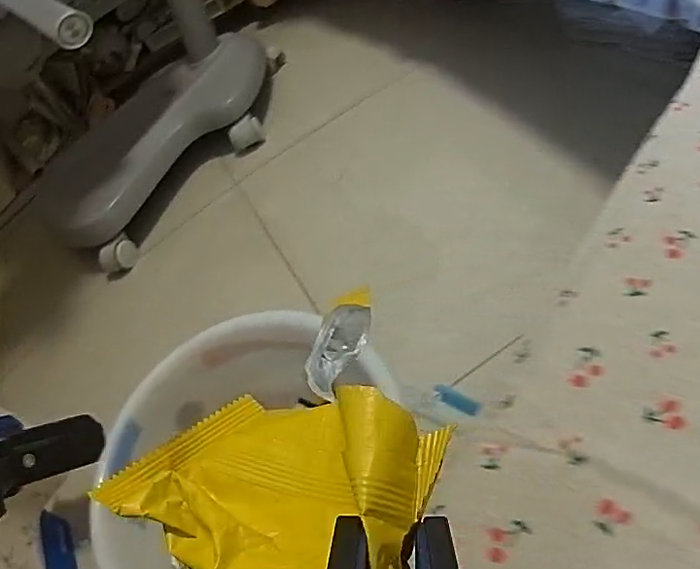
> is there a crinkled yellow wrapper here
yes
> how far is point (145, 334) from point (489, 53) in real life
Just about 74.2 cm.
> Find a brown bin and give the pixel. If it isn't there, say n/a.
n/a
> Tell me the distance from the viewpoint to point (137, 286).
I'd estimate 98.1 cm.
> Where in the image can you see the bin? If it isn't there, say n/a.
(194, 345)
